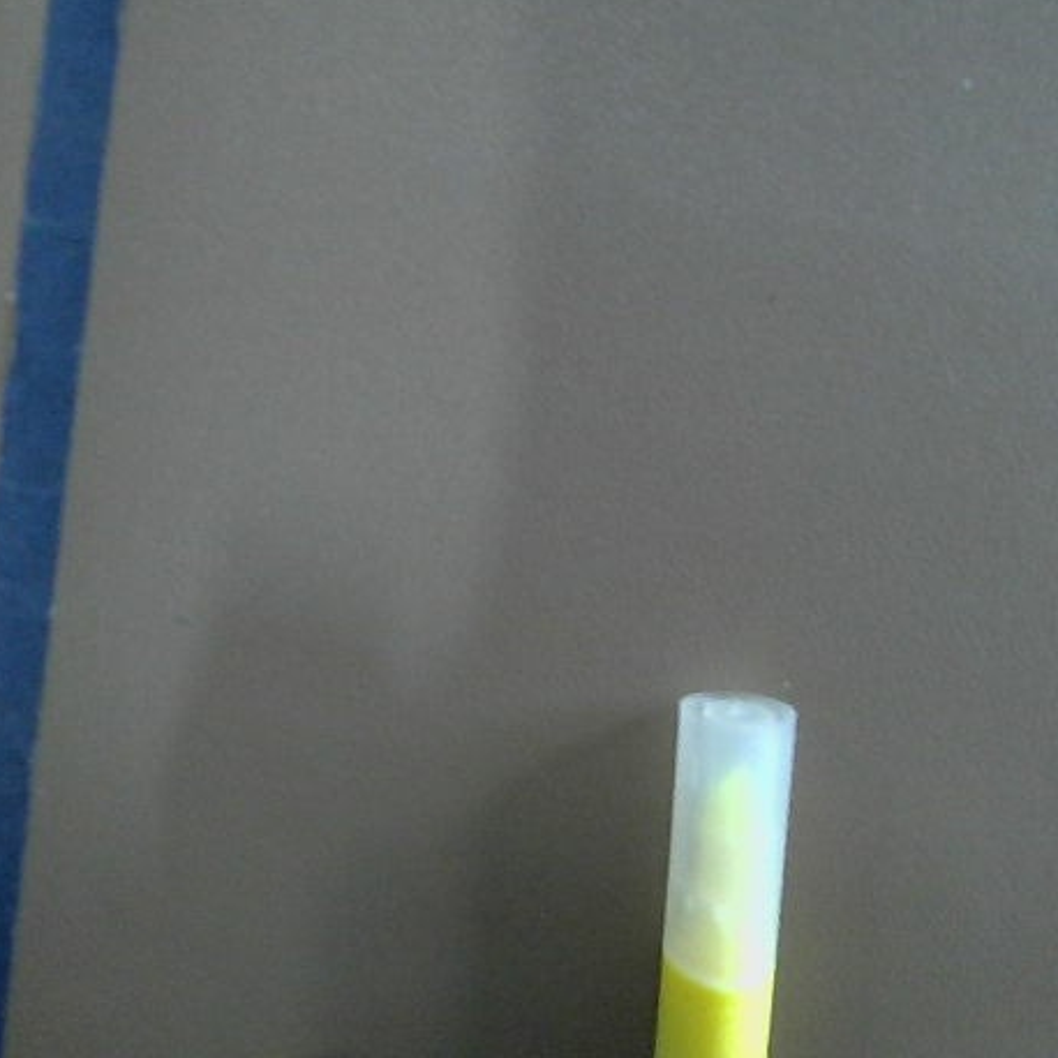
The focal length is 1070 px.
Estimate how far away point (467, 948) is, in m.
0.155
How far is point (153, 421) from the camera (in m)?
0.147
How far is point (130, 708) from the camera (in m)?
0.151
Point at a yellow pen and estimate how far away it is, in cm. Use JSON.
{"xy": [733, 740], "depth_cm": 14.3}
